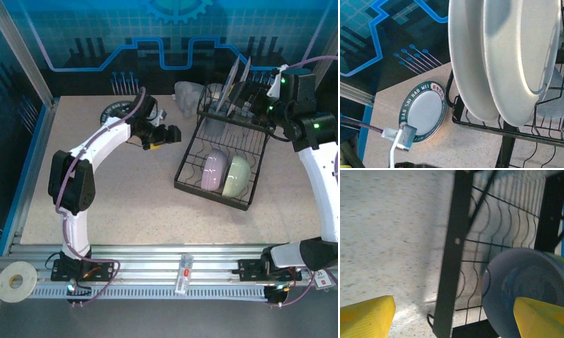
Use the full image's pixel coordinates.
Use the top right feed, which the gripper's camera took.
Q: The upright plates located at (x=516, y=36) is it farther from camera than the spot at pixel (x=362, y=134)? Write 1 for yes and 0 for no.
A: 0
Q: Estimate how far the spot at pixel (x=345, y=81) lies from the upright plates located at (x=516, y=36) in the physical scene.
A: 86.2 cm.
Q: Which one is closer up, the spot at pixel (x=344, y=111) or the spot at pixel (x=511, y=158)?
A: The spot at pixel (x=511, y=158).
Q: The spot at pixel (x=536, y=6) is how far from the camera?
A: 19.8 cm.
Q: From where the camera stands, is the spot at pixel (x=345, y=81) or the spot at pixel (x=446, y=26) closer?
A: The spot at pixel (x=446, y=26).
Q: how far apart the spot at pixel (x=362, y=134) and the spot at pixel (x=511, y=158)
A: 66.2 cm.
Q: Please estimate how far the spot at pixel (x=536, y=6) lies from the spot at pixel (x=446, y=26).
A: 42.7 cm.
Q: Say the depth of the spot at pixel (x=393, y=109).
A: 82.7 cm.
